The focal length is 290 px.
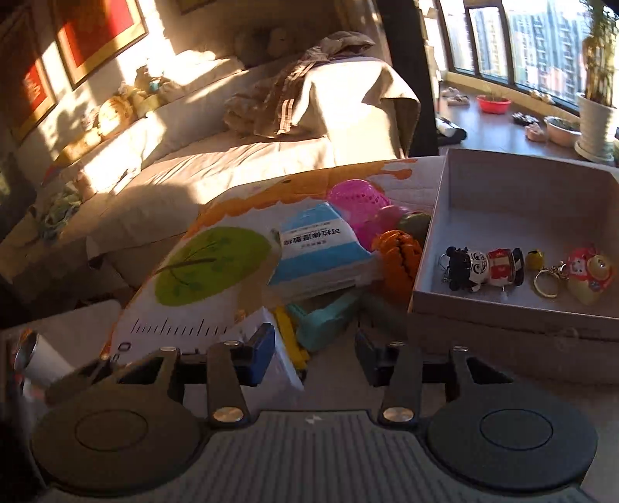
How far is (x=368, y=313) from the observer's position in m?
0.219

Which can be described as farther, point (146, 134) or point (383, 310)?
point (146, 134)

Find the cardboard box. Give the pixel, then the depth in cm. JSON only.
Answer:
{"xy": [503, 310], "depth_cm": 11.9}

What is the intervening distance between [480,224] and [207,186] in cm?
85.6

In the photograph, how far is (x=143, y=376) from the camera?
0.242 ft

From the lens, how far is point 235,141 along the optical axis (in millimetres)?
1029

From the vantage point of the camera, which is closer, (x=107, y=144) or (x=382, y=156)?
(x=382, y=156)

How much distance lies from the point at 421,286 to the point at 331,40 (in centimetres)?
107.1

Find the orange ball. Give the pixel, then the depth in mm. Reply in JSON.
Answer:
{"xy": [399, 255], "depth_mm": 204}

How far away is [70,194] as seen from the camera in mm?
1251

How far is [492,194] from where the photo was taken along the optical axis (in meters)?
0.252

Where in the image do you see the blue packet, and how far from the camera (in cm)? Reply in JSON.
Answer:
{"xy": [321, 248], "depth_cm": 22.7}

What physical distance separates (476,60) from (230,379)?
378.0 centimetres

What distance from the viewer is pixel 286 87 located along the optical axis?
2.542ft

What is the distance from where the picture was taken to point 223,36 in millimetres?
1131

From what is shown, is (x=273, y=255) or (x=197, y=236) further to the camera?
(x=197, y=236)

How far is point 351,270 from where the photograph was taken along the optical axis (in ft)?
0.710

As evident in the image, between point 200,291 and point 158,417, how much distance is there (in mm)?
262

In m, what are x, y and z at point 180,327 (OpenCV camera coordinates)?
(-0.134, 0.065, 0.265)

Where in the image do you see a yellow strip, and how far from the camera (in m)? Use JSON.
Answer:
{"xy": [290, 333], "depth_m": 0.213}

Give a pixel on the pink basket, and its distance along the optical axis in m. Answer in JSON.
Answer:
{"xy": [358, 201], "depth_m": 0.294}

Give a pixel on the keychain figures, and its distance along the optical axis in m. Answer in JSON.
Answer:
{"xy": [484, 269], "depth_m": 0.191}

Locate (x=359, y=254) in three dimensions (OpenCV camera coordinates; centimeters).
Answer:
(3.5, -0.6, 21.9)
